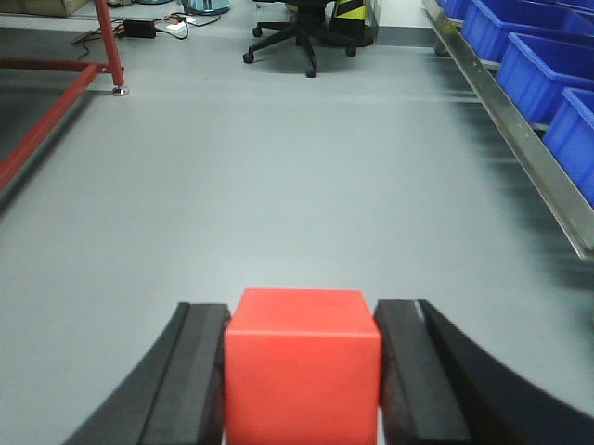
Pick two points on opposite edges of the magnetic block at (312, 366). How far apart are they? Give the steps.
Real span ≈ 3.5 cm
Edges: (225, 366), (380, 366)
Apparent span = 380 - 225 = 155 px
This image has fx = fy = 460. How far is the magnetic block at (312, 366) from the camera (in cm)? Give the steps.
Depth = focal length × real span / apparent span = 460 × 3.5 / 155 = 10.4 cm
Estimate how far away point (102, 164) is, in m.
1.87
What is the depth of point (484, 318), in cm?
128.5
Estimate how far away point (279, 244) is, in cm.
152.2
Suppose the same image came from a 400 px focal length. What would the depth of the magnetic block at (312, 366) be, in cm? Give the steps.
Depth = focal length × real span / apparent span = 400 × 3.5 / 155 = 9.0 cm
